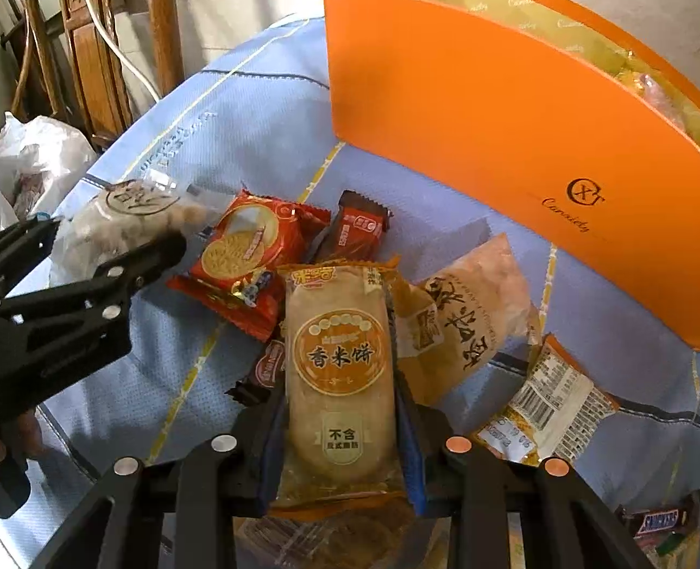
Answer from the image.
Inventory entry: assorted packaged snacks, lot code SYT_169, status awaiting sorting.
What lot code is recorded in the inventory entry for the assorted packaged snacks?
The recorded lot code is SYT_169.
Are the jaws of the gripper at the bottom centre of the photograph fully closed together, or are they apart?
Apart, partly open
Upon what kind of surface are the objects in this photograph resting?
The objects are resting on a surface covered with a blue cloth bearing yellow and dark lines.
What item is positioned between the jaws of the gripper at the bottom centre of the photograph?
A packet labelled 香米饼
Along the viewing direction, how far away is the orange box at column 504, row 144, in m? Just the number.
0.148
